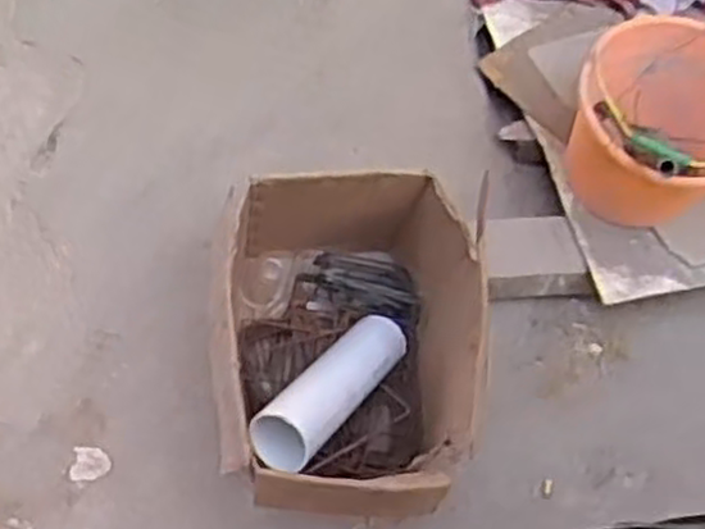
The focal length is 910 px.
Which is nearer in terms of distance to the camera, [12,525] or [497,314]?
[12,525]

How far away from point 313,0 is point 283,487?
1.038 meters

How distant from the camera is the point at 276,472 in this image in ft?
3.838

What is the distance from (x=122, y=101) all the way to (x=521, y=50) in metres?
0.739

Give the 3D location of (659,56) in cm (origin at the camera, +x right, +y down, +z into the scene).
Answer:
(48.1, -33.0, 156.4)

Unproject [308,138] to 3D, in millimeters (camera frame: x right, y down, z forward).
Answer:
(-86, -227, 1678)

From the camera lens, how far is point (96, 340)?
156.1 centimetres

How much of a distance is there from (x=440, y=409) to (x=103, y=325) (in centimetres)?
59.6

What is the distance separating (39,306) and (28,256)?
91mm

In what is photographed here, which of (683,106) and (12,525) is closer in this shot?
(12,525)

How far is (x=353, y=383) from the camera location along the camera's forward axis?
1.297 metres

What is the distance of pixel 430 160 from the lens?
1663 millimetres

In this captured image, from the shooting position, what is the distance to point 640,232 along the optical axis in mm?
1576

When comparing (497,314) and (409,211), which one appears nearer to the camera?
(409,211)

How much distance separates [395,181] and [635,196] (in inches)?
18.18

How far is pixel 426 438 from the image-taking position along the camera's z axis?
1468mm

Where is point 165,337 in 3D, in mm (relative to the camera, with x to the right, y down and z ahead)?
(-333, 130, 1591)

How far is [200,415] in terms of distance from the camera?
1475 mm

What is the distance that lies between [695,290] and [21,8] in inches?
51.02

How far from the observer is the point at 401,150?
166.2cm

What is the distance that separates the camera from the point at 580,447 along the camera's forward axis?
1.546 m
